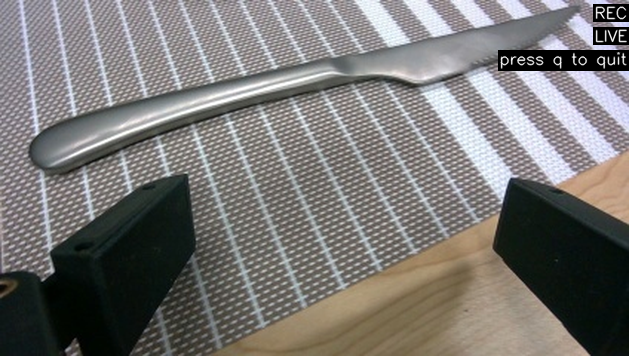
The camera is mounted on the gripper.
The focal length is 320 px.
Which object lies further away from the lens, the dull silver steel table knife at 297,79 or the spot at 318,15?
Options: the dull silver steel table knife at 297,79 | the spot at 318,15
the spot at 318,15

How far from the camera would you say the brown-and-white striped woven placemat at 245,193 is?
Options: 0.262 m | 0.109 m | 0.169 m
0.109 m

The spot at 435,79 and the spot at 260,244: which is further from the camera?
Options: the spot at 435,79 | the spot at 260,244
the spot at 435,79

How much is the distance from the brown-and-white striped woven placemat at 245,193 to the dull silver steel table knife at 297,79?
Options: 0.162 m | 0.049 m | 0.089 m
0.049 m

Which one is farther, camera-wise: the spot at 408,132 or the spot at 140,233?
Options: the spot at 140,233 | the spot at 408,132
the spot at 408,132

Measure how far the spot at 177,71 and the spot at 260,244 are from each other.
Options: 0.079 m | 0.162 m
0.079 m

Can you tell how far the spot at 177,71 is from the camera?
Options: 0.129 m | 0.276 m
0.129 m

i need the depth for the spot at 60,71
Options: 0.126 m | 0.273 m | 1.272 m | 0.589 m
0.126 m

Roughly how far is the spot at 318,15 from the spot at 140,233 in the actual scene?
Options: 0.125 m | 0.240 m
0.125 m

